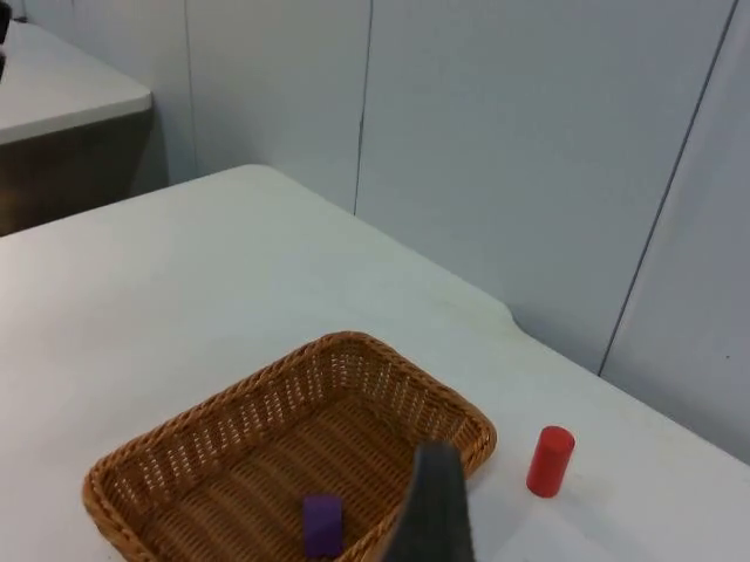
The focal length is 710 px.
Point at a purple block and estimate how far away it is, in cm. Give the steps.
Position in the image: (322, 522)
Opposite edges: (302, 527), (342, 525)
Apparent span = √((342 − 302)² + (527 − 525)²) = 40 px
True span ≈ 3.1 cm
Distance from the camera = focal length × true span ÷ apparent span = 710 × 3.1 ÷ 40 = 55.0 cm
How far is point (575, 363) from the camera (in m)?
0.857
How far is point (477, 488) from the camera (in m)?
0.637
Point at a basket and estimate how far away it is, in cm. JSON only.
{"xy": [212, 434], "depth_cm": 60.8}
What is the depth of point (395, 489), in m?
0.620
